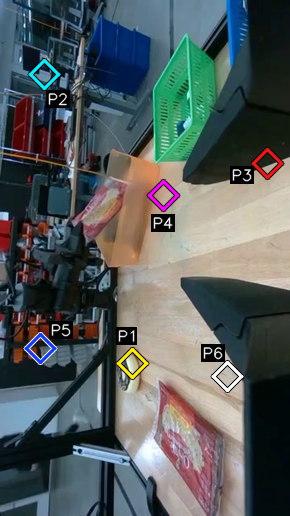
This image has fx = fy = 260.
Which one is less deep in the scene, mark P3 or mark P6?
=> mark P3
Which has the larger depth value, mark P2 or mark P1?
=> mark P2
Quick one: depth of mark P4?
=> 21.3 in
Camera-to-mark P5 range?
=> 103.4 in
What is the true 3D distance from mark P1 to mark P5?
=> 94.1 in
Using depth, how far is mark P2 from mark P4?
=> 178.2 in
